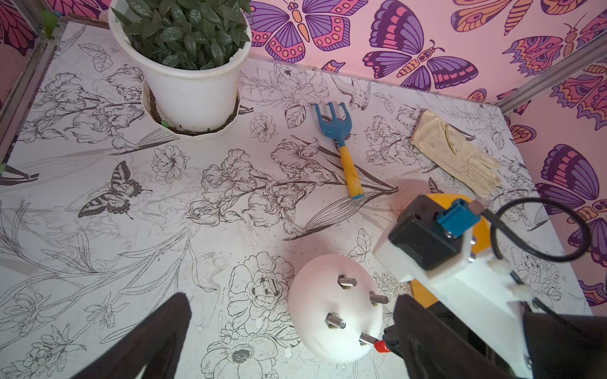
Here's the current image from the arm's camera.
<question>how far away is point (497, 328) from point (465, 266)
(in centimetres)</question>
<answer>4.1</answer>
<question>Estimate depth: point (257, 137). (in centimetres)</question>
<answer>40.9</answer>
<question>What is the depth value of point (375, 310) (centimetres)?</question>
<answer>24.0</answer>
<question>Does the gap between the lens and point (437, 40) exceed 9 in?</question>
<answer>yes</answer>
